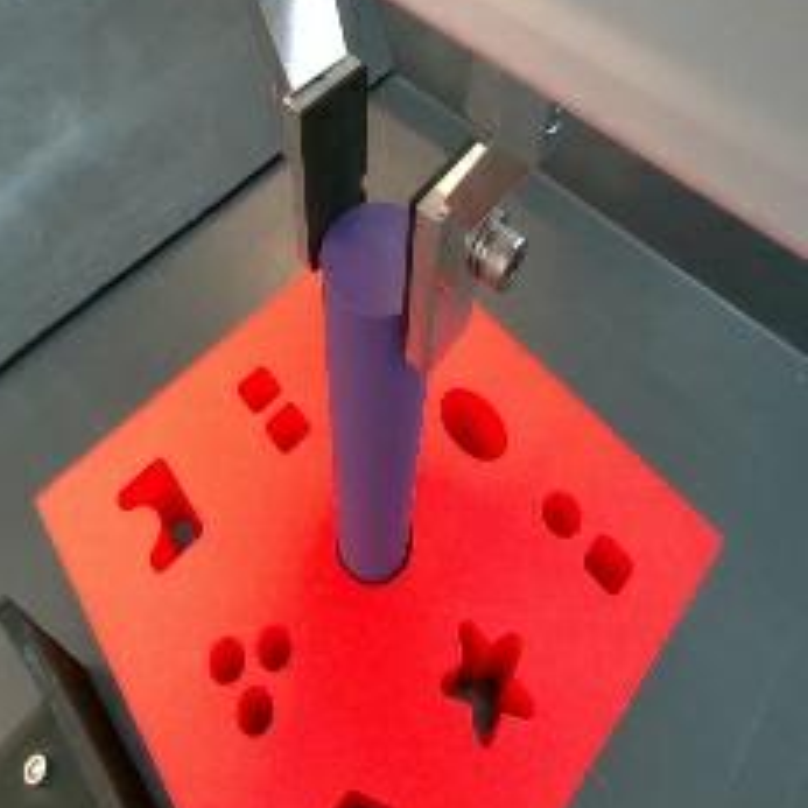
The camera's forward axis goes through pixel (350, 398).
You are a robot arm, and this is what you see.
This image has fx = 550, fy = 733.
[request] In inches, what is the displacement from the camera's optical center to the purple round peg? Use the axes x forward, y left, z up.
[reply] (6.2, -0.3, 0.0)
